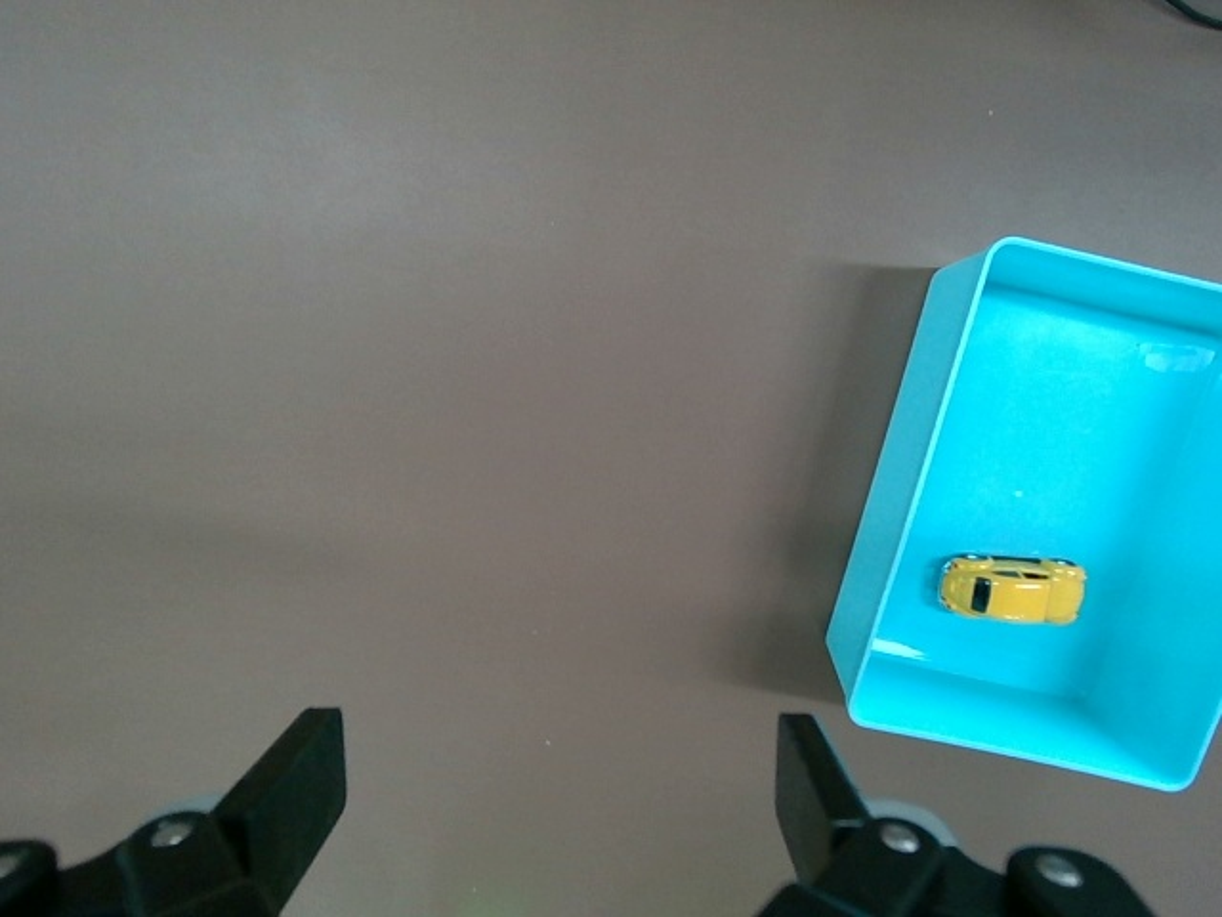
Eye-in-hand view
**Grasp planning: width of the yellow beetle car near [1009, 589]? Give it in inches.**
1.8 inches

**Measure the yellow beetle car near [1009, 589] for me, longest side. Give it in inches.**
4.0 inches

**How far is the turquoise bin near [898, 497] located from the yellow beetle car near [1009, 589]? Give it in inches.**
5.5 inches

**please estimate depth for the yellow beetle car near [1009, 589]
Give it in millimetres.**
534 millimetres

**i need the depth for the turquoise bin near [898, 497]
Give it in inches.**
18.7 inches

